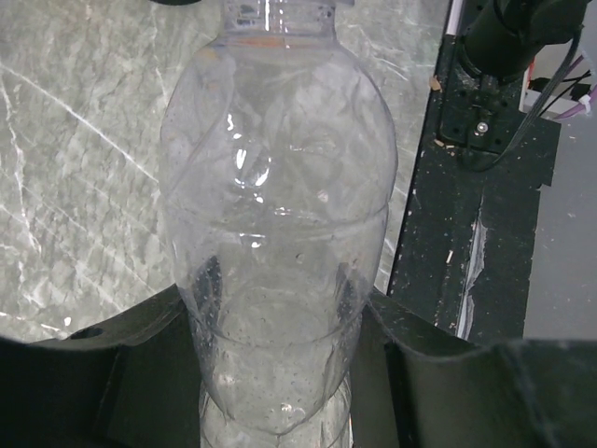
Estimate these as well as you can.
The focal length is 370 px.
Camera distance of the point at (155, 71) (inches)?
13.9 in

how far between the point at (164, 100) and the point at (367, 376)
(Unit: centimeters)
33.3 cm

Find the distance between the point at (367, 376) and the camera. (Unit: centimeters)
9.5 cm

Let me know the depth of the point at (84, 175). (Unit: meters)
0.331 m

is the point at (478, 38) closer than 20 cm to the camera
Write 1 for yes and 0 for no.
0

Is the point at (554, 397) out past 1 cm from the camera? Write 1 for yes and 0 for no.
1

